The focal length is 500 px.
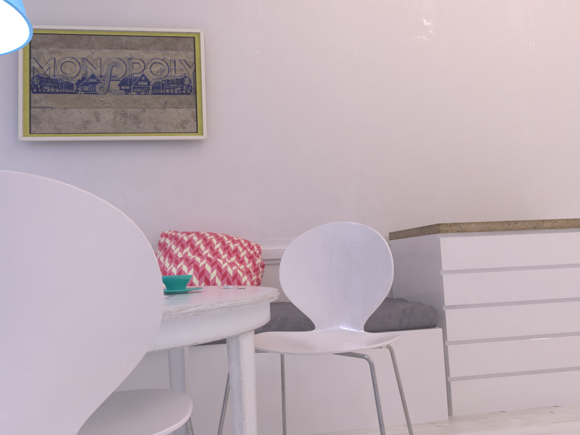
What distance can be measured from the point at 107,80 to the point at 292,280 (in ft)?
5.34

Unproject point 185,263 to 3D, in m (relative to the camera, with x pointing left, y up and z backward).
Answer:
(0.48, -0.21, -2.32)

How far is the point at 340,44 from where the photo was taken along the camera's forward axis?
9.88 feet

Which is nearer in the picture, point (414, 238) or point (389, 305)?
point (389, 305)

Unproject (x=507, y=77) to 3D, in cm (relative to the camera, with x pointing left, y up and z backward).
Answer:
(-137, 88, -316)

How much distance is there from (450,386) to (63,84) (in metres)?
2.45

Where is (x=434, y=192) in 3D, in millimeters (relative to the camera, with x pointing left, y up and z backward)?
(-864, 151, -3012)

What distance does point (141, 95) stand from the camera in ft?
8.99

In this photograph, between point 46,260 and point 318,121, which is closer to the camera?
point 46,260

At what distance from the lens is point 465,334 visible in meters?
2.23

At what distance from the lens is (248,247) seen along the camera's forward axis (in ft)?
8.50

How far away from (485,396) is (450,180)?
4.29ft

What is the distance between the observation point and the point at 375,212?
2944mm

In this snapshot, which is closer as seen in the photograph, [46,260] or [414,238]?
[46,260]

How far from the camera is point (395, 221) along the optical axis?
9.71 feet

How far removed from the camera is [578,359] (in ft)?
7.54

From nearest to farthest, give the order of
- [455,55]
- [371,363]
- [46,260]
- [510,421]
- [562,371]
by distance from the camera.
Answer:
1. [46,260]
2. [371,363]
3. [510,421]
4. [562,371]
5. [455,55]

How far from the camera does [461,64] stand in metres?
3.12

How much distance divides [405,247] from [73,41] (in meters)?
2.10

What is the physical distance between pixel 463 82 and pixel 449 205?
774 millimetres

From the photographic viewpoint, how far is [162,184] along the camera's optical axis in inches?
109

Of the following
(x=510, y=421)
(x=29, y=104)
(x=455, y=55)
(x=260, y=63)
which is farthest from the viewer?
(x=455, y=55)

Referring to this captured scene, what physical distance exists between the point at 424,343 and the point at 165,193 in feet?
5.12
